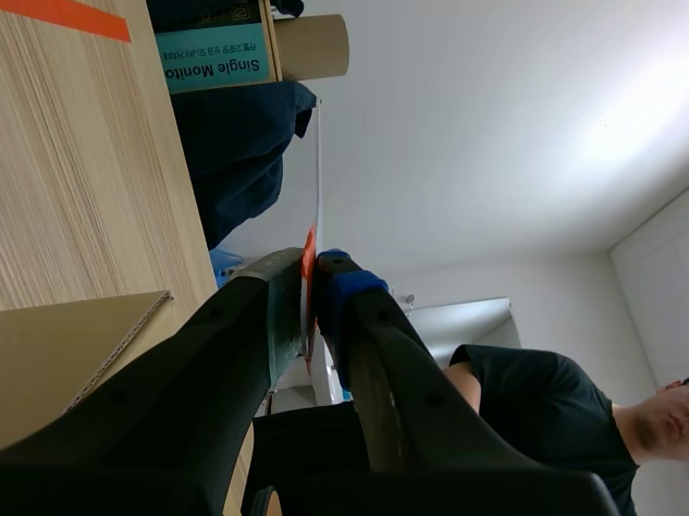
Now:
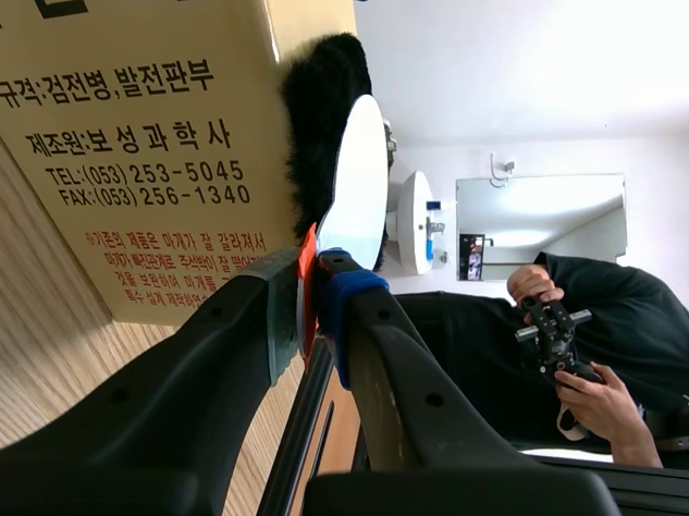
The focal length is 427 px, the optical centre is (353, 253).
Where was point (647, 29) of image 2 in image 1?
[497, 188]
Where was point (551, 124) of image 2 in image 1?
[439, 259]
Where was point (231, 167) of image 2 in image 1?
out of view
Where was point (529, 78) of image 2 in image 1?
[413, 226]
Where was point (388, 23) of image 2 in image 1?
[281, 192]
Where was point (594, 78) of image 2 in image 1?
[466, 223]
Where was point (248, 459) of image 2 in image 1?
out of view
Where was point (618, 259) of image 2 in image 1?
hidden
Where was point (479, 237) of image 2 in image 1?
hidden
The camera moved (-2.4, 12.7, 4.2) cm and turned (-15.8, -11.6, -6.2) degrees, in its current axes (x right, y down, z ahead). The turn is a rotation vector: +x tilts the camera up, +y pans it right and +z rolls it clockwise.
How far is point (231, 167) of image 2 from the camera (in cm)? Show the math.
Same point in image 1: out of view, so can't triangulate
Depth by eye ≈ 12.5 cm
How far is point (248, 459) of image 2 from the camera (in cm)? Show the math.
Same point in image 1: out of view, so can't triangulate
Depth by eye ≈ 32.2 cm
